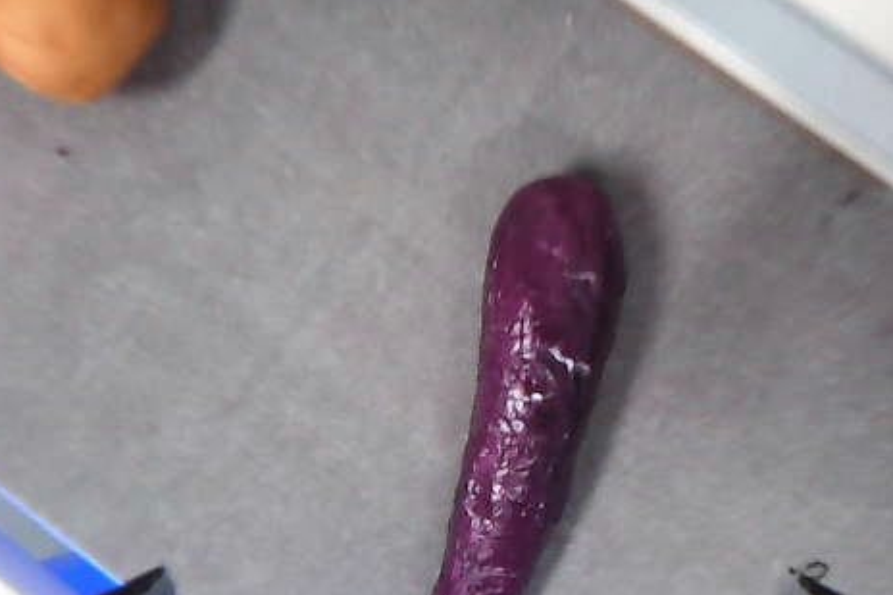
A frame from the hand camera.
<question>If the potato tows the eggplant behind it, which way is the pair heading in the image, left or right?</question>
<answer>Left</answer>
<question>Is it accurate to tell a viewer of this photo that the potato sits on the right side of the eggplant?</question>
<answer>No</answer>
